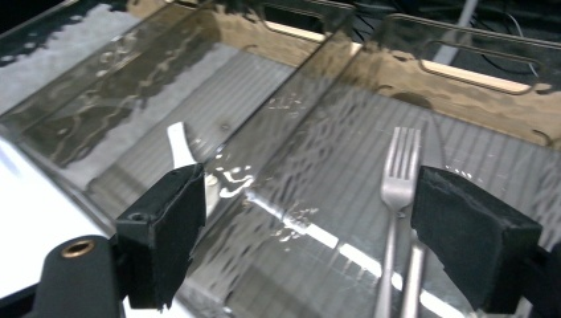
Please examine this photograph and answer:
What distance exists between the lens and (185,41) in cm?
34.6

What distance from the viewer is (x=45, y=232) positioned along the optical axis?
25.7 cm

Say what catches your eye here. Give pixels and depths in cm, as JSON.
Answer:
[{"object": "spoon handle", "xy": [177, 142], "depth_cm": 27.3}, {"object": "fork", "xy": [398, 179], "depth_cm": 23.0}]

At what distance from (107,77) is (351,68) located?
0.239 meters

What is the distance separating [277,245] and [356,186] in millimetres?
80

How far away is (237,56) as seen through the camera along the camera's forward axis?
365 millimetres

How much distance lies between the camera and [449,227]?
0.262 ft

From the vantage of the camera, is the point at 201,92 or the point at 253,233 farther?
the point at 201,92

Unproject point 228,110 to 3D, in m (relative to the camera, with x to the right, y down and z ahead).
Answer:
(-0.056, -0.052, 0.309)

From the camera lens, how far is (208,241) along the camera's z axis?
152mm

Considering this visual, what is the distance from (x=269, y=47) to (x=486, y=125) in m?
0.241

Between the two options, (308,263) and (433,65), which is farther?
(433,65)

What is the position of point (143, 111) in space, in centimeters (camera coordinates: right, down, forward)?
(-15.6, -5.4, 32.8)

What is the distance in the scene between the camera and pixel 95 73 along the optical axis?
0.279 m

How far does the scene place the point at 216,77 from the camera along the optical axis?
1.133 ft

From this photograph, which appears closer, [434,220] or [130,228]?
[130,228]

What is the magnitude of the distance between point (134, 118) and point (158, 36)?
0.311ft

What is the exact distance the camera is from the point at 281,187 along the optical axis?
0.203 m
